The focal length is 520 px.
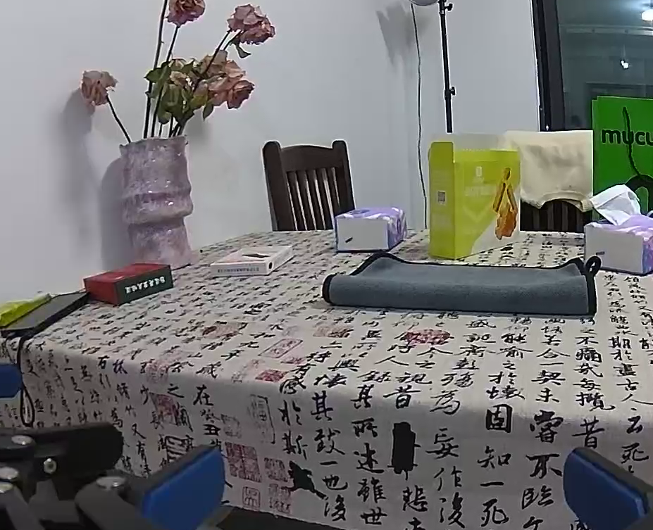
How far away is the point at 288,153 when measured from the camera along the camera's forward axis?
57.79 inches

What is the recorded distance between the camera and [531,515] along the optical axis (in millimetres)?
317

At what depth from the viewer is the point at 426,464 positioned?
0.347 m

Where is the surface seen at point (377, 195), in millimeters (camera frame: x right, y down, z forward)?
(193, -272, 2024)

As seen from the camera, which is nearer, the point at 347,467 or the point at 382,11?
the point at 347,467

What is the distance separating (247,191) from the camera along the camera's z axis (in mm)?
1355

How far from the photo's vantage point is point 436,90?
7.037ft

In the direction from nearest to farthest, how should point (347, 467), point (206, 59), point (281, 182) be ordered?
1. point (347, 467)
2. point (206, 59)
3. point (281, 182)

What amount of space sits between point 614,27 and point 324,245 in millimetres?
2000

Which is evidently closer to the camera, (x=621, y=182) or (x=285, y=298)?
(x=285, y=298)

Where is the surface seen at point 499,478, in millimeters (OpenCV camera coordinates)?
(118, 147, 326)

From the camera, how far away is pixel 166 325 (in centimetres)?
58.9

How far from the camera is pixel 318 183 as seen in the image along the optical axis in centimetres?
160.6

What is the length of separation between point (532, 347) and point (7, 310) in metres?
0.710

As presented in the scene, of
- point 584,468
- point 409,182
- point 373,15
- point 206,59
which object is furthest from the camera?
point 409,182

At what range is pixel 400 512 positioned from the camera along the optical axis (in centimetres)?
36.2

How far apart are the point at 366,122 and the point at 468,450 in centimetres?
175.9

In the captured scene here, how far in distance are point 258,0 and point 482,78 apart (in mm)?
1205

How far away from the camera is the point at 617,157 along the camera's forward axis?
0.803 meters

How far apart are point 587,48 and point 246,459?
244.6cm

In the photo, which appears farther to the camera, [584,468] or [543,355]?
[543,355]

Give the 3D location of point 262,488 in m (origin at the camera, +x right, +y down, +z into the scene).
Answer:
(-0.060, 0.192, 0.425)

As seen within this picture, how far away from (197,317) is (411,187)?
1.762 meters
